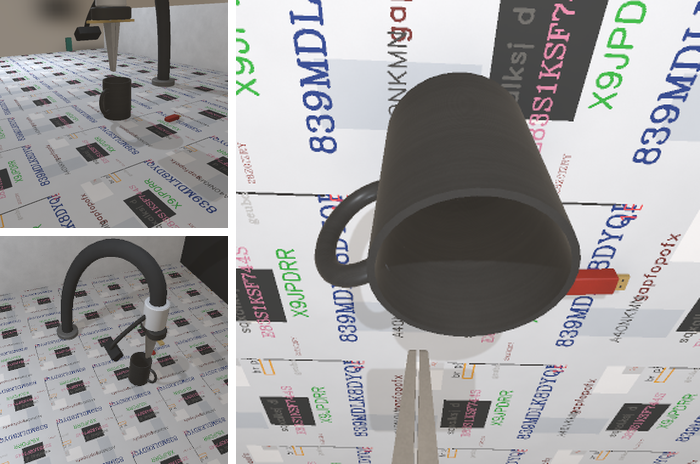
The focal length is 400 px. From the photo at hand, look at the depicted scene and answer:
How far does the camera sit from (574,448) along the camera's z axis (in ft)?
1.663

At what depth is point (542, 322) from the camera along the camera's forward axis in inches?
13.30

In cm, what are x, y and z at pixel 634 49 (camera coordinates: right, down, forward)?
(7.9, -8.8, 19.8)

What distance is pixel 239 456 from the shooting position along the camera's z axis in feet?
1.563

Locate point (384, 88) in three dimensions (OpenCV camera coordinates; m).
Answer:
(-0.042, -0.072, 0.198)

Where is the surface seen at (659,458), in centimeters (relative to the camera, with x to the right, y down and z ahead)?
(23.1, 27.6, 53.8)

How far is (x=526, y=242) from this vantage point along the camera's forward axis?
190 mm

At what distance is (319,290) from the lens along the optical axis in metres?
0.293

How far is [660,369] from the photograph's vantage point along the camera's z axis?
0.397m

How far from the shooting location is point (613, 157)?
0.781 ft

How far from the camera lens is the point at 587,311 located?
1.090 feet

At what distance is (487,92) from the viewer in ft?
0.598
